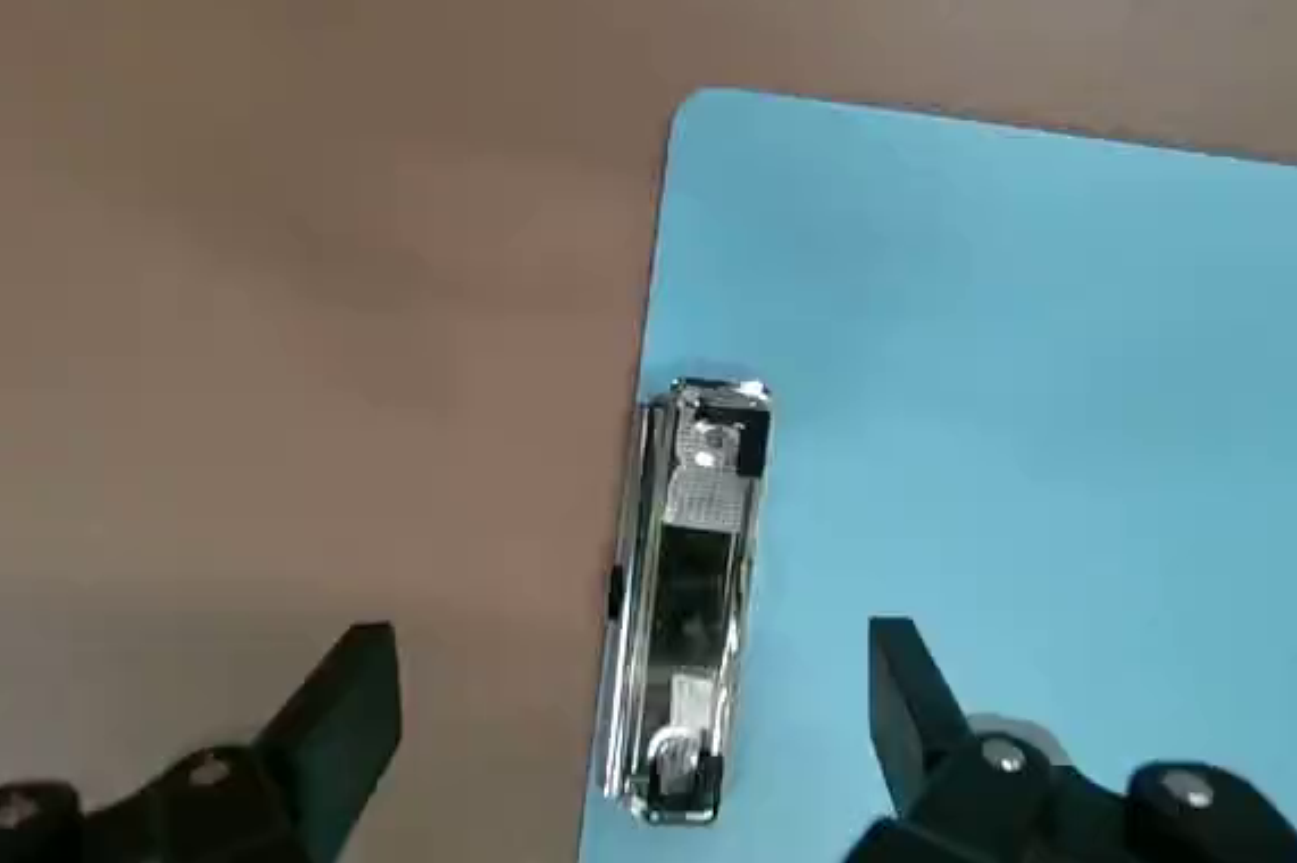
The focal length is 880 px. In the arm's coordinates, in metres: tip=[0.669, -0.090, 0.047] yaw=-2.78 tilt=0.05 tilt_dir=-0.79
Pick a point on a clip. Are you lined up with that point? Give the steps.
Clip: at (693, 600)
Spot straight below the gripper: (653, 563)
Gap right in the picture ≈ 0.009 m
Gap up in the picture ≈ -0.008 m
Picture right, in the arm's axes = (cos(yaw), sin(yaw)) = (cos(-2.78), sin(-2.78)) = (-0.935, -0.354)
Picture up, in the arm's axes = (-sin(yaw), cos(yaw)) = (0.354, -0.935)
Move = gap right * picture right + gap up * picture up = 0.009 * (-0.935, -0.354) + (-0.008) * (0.354, -0.935) = (-0.011, 0.004) m
Target = tip + move = (0.669, -0.090) + (-0.011, 0.004) = (0.658, -0.086) m
Distance to move = sqrt((-0.011)^2 + 0.004^2) = 0.012 m
Lined up (within 0.02 m)? 0.012 < 0.02, so yes
